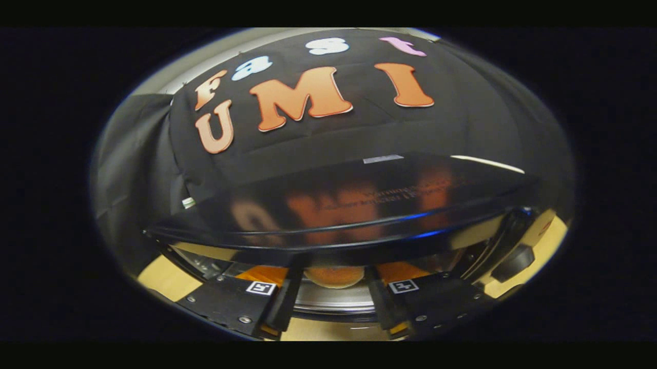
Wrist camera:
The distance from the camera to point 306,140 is 601 millimeters.
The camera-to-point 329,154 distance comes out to 611 millimeters.
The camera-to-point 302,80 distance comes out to 496 millimeters.
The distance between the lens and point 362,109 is 528 millimeters.
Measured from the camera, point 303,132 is 589 millimeters away.
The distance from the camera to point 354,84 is 491 millimeters.
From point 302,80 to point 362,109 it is 268 millimeters.
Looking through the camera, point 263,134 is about 605 millimeters away.
